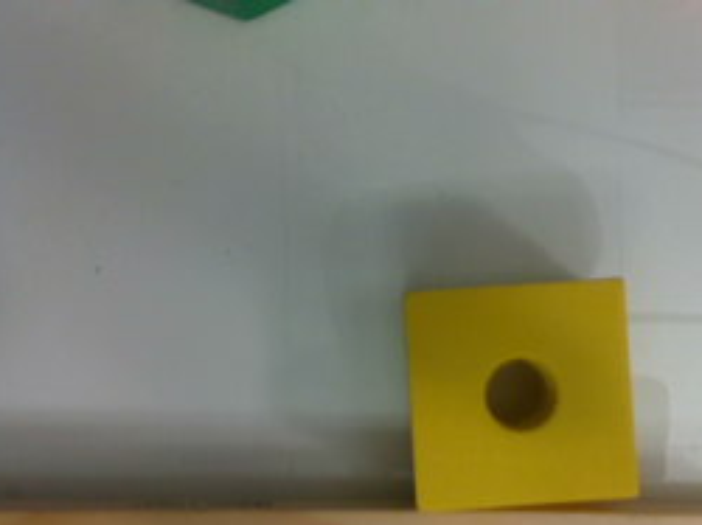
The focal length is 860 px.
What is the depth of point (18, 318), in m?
0.217
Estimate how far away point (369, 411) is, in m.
0.222
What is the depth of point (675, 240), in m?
0.224
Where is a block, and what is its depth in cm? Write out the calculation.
Location: (520, 386)
Opposite edges: (410, 403), (631, 387)
Span in the image = √((631 - 410)² + (403 - 387)²) = 222 px
Actual span ≈ 5.0 cm
Depth = focal length · actual span / span in the image = 860 · 5.0 / 222 = 19.4 cm
